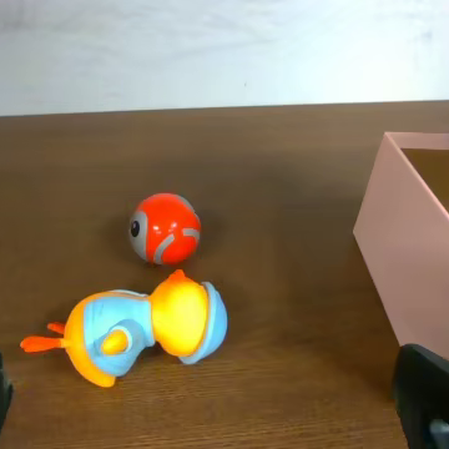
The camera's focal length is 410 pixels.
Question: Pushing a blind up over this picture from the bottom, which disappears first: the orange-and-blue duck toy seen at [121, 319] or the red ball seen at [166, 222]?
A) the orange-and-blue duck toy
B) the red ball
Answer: A

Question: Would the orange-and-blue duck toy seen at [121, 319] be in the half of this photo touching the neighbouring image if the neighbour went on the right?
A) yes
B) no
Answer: B

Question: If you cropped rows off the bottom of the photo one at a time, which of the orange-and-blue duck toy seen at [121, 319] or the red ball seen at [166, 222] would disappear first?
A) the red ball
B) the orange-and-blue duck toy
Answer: B

